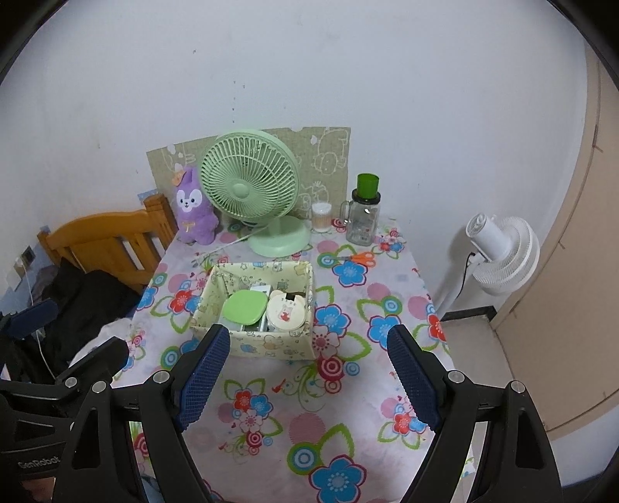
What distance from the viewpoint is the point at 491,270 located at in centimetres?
60.9

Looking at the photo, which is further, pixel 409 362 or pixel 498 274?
pixel 498 274

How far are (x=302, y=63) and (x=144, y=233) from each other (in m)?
0.732

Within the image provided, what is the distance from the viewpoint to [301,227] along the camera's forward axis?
0.653 metres

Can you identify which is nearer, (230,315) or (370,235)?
(230,315)

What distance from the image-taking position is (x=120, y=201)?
63.1 centimetres

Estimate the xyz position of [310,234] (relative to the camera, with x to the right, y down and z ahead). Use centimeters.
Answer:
(0.8, -8.5, 65.6)

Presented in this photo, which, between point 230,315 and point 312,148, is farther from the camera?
point 312,148

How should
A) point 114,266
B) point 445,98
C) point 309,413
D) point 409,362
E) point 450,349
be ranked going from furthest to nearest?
point 450,349
point 114,266
point 445,98
point 309,413
point 409,362

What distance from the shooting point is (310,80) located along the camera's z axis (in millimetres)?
450

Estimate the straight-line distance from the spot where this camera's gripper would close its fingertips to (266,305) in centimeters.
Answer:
29.6

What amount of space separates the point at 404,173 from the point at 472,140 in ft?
0.876

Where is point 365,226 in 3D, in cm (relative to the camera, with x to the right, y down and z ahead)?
(14.4, -9.6, 57.3)

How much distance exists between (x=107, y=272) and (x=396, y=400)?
1.184 m

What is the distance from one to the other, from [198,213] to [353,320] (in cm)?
48.4

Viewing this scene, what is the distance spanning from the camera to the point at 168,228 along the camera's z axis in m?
0.672

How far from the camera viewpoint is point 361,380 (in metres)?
0.367

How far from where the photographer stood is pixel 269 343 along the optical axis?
1.137ft

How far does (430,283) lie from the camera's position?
963 mm

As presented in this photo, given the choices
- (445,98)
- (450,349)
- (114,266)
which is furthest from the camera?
(450,349)

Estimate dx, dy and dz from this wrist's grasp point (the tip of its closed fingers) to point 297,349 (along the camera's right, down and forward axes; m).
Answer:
(-0.017, 0.097, 0.230)

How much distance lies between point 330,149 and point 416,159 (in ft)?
0.835

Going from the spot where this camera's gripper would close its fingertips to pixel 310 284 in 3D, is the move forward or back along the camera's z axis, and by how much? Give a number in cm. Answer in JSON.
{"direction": "forward", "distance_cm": 27.5}

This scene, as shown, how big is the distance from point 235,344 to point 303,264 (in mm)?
188

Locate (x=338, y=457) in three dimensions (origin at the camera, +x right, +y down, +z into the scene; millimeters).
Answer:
(47, 294, 273)

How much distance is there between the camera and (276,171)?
1.322 feet

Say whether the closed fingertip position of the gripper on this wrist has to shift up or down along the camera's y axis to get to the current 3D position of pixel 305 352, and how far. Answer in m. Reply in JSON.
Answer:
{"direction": "down", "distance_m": 0.104}
